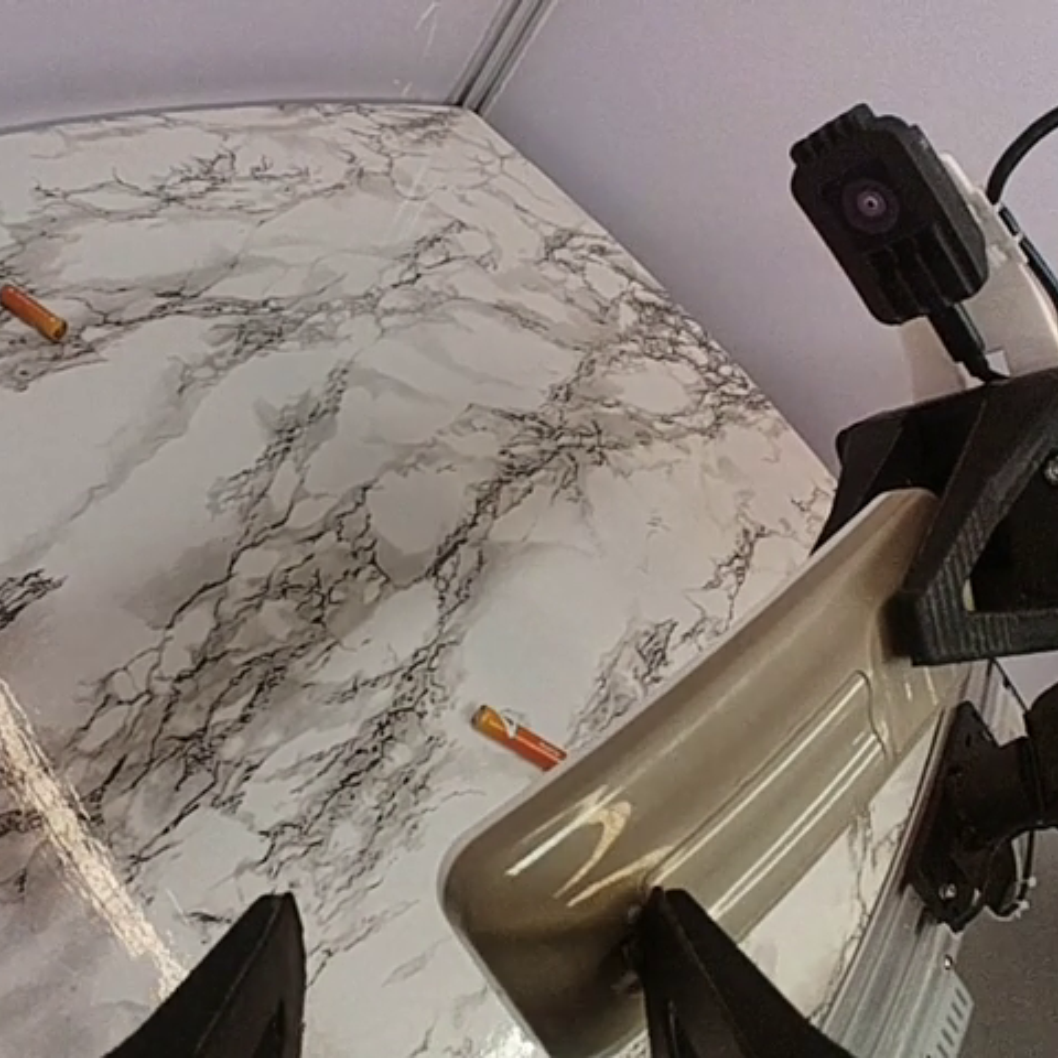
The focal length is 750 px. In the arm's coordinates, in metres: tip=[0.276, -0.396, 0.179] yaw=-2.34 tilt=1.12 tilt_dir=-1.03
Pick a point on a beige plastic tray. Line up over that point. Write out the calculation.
Beige plastic tray: pixel (739, 752)
Where the gripper would land: (473, 930)
Gap right in the image ≈ 0.035 m
Gap up in the image ≈ 0.024 m
Image right, in the arm's axes = (cos(yaw), sin(yaw)) = (cos(-2.34), sin(-2.34)) = (-0.696, -0.718)
Image up, in the arm's axes = (-sin(yaw), cos(yaw)) = (0.718, -0.696)
Move = gap right × image right + gap up × image up = 0.035 × (-0.696, -0.718) + 0.024 × (0.718, -0.696) = (-0.007, -0.042) m
Target = tip + move = (0.276, -0.396) + (-0.007, -0.042) = (0.269, -0.438) m
Length of the move = √((-0.007)² + (-0.042)²) = 0.043 m
Lined up to begin with (within 0.02 m)? 0.043 ≥ 0.02, so no
